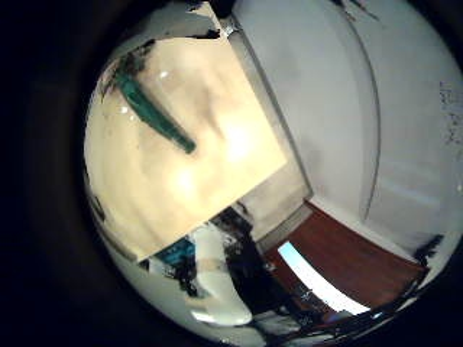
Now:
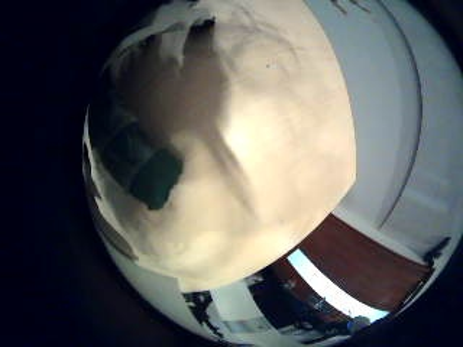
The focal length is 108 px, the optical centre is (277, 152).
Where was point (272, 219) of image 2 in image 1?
[225, 169]
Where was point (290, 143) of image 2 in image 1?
[229, 140]
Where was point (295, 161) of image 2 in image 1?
[232, 146]
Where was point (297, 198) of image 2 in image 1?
[236, 162]
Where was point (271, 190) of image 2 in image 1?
[223, 156]
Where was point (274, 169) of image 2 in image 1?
[224, 149]
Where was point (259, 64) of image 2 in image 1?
[217, 116]
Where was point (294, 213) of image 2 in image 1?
[236, 170]
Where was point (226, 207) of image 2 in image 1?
[208, 160]
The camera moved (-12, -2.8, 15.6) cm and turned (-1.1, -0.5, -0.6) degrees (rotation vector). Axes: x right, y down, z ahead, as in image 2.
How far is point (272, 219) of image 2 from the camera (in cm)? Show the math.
Match in image 1: (225, 169)
Lens distortion: too large to triangulate
Depth by eye ≈ 9.2 cm
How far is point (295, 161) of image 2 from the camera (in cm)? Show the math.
Match in image 1: (232, 146)
Lens distortion: small
Without the rotation = (232, 146) rotated by (1.1, 0.5, 0.6) degrees = (233, 143)
Parallax in x = 233 - 295 = -62 px
Pixels from centre = 233 - 277 = -44 px
Depth = (focal length × move right - pixels from centre × move ahead) / parallax = (108 × (-12) - (-44) × 15.6) / (-62) = (-1296 - (-686.4)) / (-62) = -609.6 / (-62) = 9.8 cm
